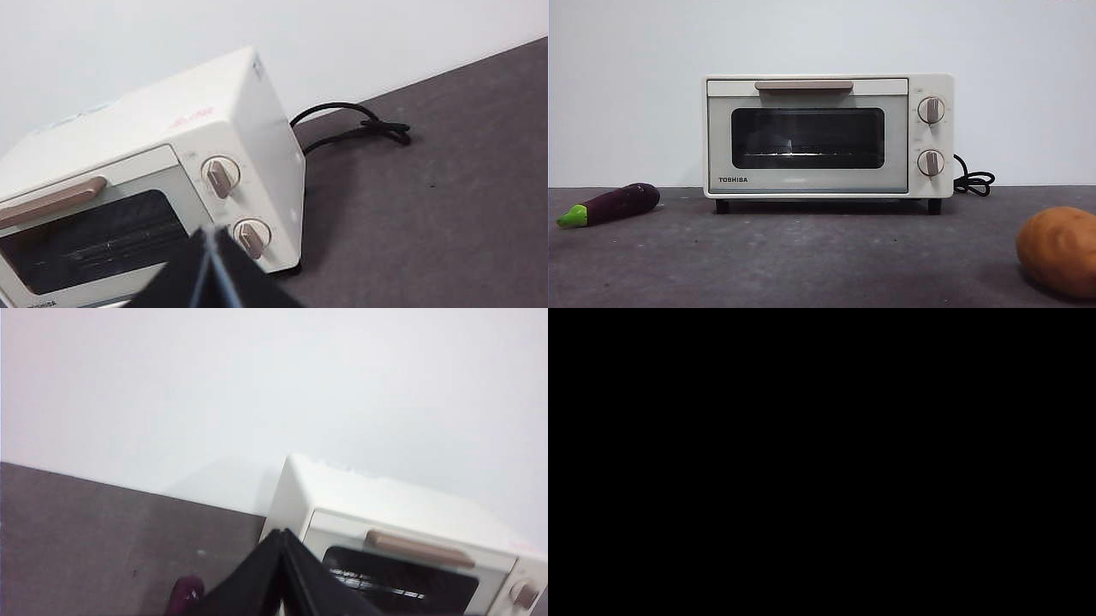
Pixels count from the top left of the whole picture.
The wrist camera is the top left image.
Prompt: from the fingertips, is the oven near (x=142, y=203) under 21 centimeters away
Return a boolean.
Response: False

